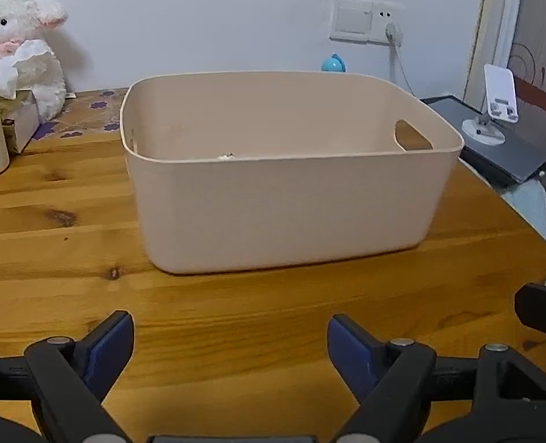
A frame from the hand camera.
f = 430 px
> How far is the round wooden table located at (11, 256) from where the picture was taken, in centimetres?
35.2 centimetres
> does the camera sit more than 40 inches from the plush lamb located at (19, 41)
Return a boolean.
false
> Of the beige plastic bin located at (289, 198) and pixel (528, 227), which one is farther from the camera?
pixel (528, 227)
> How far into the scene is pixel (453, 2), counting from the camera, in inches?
32.1 inches
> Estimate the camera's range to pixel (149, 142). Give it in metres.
0.449 metres
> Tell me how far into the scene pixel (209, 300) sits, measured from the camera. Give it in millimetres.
341 millimetres
